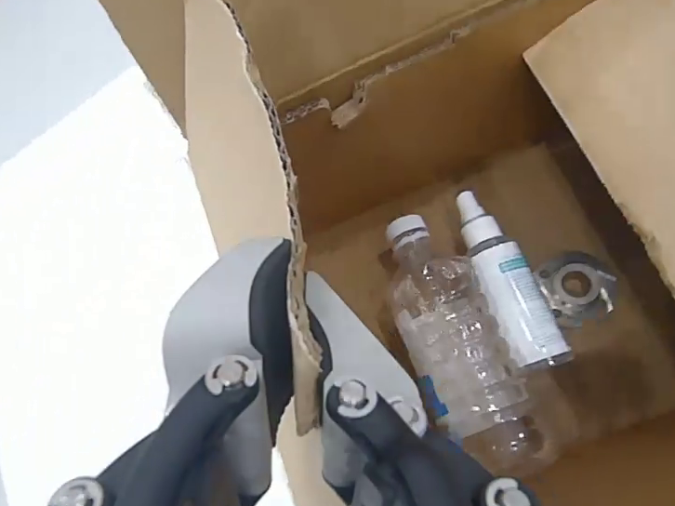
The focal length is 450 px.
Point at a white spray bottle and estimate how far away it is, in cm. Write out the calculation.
Location: (508, 285)
Opposite edges: (483, 291), (530, 268)
Size in the image = sqrt((530 - 483)^2 + (291 - 268)^2) = 52 px
Real size: about 3.6 cm
Depth = focal length * real size / size in the image = 450 * 3.6 / 52 = 31.2 cm
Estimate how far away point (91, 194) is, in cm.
51.9
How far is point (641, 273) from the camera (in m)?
0.314
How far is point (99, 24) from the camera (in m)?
1.532
